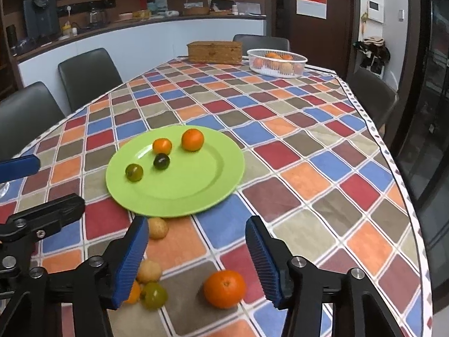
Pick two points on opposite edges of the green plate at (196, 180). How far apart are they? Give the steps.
True span ≈ 21.5 cm
Edge pixels: (106, 181), (243, 161)
Span in the image = √((243 - 106)² + (181 - 161)²) = 138 px
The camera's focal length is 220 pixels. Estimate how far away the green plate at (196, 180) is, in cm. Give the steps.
Depth = focal length × true span / span in the image = 220 × 21.5 / 138 = 34.3 cm
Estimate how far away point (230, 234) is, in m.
0.250
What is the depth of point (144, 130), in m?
0.463
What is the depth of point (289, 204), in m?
0.279
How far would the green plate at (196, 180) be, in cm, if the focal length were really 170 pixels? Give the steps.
Depth = focal length × true span / span in the image = 170 × 21.5 / 138 = 26.5 cm
